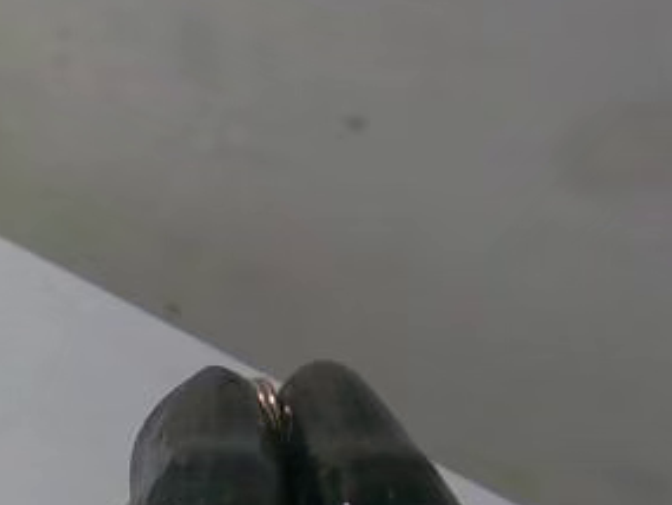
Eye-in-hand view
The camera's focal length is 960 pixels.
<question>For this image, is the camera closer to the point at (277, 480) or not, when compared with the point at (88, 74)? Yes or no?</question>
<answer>Yes</answer>
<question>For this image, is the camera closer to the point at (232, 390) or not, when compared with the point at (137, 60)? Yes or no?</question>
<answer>Yes</answer>
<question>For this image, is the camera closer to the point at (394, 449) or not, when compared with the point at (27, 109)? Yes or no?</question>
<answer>Yes</answer>
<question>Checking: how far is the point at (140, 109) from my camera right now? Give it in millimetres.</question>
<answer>798</answer>
